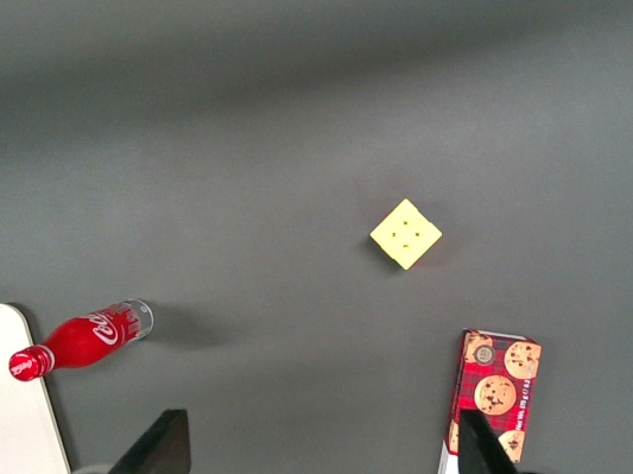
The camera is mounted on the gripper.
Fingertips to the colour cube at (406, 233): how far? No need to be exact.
14 inches
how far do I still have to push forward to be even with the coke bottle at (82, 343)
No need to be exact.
11 inches
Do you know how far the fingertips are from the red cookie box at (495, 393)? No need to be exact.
17 inches
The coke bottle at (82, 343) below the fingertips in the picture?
no
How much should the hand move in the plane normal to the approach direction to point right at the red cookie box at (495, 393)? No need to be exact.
7 inches right; 6 inches down
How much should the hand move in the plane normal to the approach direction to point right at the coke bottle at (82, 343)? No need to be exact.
10 inches left; 3 inches down
